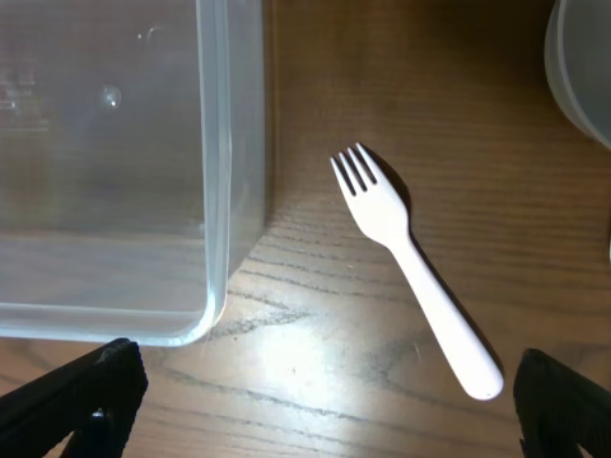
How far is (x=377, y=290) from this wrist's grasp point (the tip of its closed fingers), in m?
0.139

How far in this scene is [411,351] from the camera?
0.766 ft

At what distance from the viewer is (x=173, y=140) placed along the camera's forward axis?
22.9 cm

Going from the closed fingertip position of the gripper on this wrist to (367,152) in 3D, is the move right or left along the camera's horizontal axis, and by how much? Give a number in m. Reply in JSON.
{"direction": "right", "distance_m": 0.028}

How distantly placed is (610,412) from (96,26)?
0.870ft

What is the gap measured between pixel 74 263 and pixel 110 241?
0.098 ft

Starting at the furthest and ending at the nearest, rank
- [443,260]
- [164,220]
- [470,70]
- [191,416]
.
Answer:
[191,416], [164,220], [443,260], [470,70]

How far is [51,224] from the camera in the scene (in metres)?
0.254

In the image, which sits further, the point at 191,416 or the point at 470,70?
the point at 191,416

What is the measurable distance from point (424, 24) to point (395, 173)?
0.242 feet

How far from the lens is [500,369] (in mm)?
226

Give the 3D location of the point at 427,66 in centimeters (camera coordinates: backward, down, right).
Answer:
(-20.2, -8.1, 6.0)

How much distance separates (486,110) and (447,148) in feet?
0.086

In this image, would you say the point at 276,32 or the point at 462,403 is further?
the point at 462,403

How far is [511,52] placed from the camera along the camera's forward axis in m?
0.194

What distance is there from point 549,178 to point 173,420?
0.871 ft

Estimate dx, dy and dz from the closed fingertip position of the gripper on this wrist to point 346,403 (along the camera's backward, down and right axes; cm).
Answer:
(-15.2, 7.1, 2.1)

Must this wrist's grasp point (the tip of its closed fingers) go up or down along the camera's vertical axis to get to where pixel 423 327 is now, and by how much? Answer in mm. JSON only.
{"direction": "down", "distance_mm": 21}

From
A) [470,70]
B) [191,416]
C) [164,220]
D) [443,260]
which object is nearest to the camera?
[470,70]

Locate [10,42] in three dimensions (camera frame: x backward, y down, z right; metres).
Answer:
(-0.234, -0.103, -0.163)

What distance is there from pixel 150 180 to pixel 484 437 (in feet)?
0.799

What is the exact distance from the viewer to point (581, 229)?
0.204m

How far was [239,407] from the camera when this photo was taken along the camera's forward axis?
0.854ft

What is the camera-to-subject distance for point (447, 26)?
19.6cm

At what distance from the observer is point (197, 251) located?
0.241 metres

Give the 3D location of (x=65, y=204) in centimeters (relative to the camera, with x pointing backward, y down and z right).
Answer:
(-24.9, -1.5, -14.2)

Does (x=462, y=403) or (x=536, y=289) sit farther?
(x=462, y=403)
